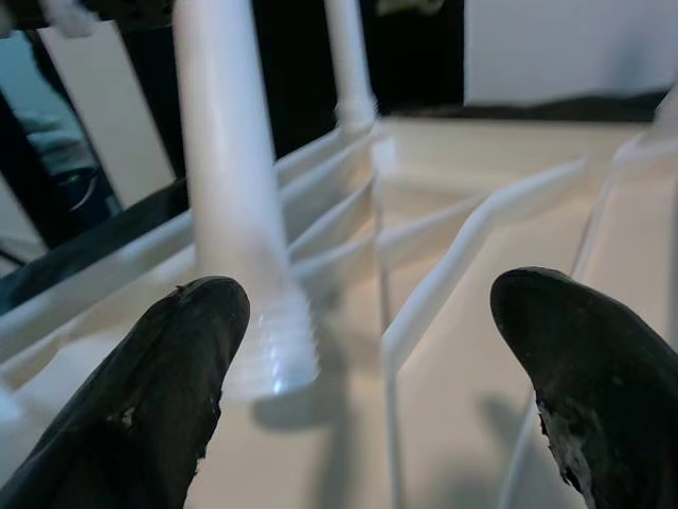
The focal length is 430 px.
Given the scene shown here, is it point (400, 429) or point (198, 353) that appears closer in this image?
point (198, 353)

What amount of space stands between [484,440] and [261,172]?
4.94 inches

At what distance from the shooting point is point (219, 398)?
8.5 centimetres

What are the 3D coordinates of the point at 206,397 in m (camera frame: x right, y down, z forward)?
(-0.024, 0.027, 0.077)

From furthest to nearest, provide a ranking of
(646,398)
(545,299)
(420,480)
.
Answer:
1. (420,480)
2. (545,299)
3. (646,398)

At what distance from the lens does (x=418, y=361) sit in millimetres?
187

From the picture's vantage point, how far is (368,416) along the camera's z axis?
0.552 ft

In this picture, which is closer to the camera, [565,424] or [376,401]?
[565,424]

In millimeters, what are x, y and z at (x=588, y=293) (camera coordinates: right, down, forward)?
(47, 9, 79)

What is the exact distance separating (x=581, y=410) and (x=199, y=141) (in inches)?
5.57

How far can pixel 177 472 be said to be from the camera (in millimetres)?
68

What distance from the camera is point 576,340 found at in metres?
0.073

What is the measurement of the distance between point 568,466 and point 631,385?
0.079 feet

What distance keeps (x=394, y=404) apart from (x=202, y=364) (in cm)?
11.3

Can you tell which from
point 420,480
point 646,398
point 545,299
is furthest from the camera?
point 420,480

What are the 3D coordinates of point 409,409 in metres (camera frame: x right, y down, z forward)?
(0.028, 0.063, 0.166)

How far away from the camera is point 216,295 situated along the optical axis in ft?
0.291

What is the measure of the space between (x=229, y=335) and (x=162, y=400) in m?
0.026

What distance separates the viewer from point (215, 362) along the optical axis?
0.082 m

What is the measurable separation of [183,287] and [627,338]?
3.22 inches

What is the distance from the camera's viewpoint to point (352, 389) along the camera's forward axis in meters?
0.182

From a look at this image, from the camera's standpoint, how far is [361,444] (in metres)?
0.158

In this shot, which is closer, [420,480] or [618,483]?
[618,483]
